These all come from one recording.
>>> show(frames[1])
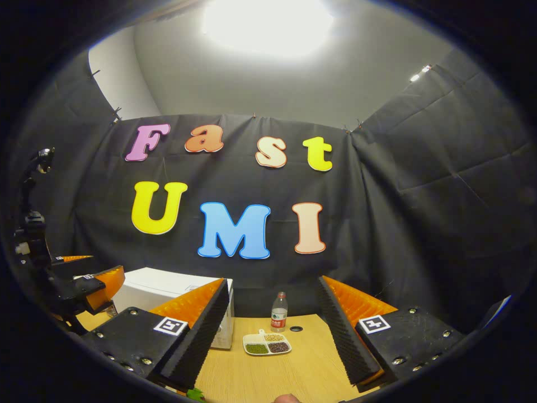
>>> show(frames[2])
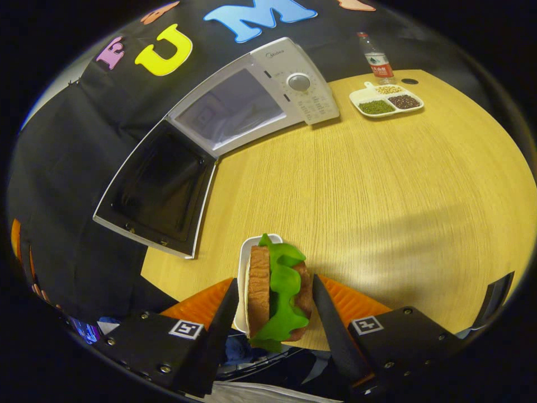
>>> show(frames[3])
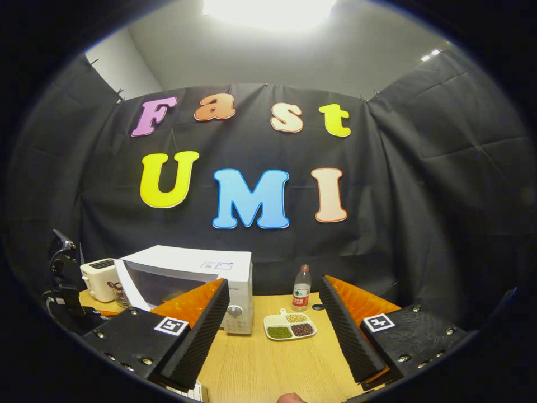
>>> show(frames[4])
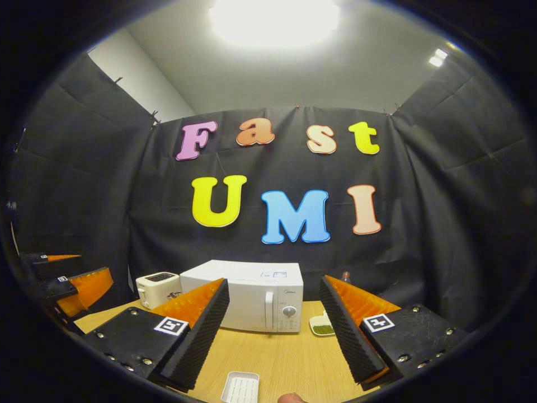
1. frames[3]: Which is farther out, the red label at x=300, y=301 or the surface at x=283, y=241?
the surface at x=283, y=241
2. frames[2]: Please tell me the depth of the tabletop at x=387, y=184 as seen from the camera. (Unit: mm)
approximately 220 mm
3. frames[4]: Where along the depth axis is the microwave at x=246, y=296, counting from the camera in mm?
approximately 483 mm
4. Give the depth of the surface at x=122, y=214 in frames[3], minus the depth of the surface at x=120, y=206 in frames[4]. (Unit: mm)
-190 mm
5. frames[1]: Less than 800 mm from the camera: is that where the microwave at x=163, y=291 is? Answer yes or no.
yes
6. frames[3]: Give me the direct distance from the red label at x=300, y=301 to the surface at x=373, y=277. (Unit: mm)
approximately 484 mm
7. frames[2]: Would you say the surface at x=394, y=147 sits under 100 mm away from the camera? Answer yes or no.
no
